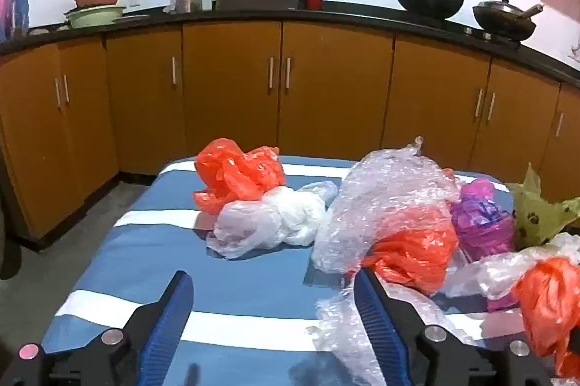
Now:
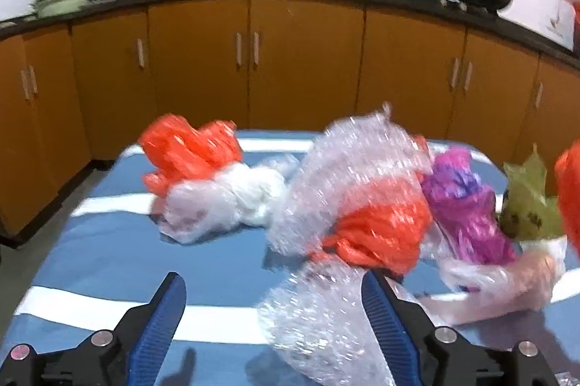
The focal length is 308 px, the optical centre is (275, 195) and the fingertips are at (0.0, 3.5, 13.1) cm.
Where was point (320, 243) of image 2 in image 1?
[359, 263]
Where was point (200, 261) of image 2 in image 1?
[244, 275]
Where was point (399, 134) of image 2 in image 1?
[431, 166]
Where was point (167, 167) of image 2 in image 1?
[219, 186]
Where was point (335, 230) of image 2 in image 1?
[373, 251]
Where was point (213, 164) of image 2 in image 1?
[261, 186]
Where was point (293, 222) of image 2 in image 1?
[336, 243]
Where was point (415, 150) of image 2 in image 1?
[445, 181]
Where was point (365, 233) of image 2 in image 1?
[400, 255]
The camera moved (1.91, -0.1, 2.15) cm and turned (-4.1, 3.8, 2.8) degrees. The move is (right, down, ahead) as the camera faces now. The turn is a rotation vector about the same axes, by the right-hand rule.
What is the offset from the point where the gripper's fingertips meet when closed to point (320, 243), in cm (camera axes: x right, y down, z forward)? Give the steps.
Match in image 1: (359, 263)
Lens distortion: too large to triangulate
Depth ≈ 20.2 cm
Right of the camera = (x - centre x) * depth / focal length = (320 - 275) * 20.2 / 308 = 3.0 cm
Down from the camera = (y - centre y) * depth / focal length = (243 - 195) * 20.2 / 308 = 3.1 cm
Offset = (right, down, depth) - fingertips = (3.0, 3.1, 20.2) - (0.0, 3.5, 13.1) = (3.0, -0.4, 7.1) cm
Between the fingers? no
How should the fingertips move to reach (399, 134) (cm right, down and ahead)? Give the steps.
Match in image 1: (431, 166)
Lens distortion: too large to triangulate
Depth ≈ 23.0 cm
Right of the camera ≈ 10.0 cm
Down from the camera ≈ -5.0 cm
Offset = (right, down, depth) - fingertips = (10.0, -5.0, 23.0) - (0.0, 3.5, 13.1) = (10.0, -8.5, 9.9) cm
Between the fingers? no
